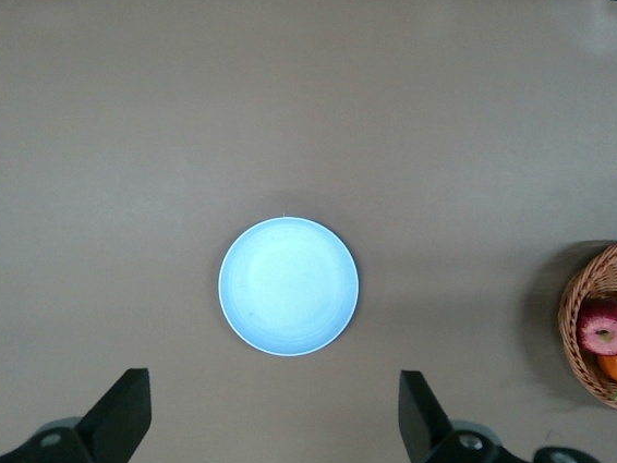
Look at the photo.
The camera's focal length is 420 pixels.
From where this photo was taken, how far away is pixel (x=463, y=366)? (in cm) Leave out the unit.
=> 63.0
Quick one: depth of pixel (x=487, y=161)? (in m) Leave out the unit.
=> 0.628
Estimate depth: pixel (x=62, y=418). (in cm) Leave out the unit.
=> 62.4
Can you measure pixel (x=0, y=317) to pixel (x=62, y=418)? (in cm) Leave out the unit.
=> 17.9
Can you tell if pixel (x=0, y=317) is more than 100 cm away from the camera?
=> no
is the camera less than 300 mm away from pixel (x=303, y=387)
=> no
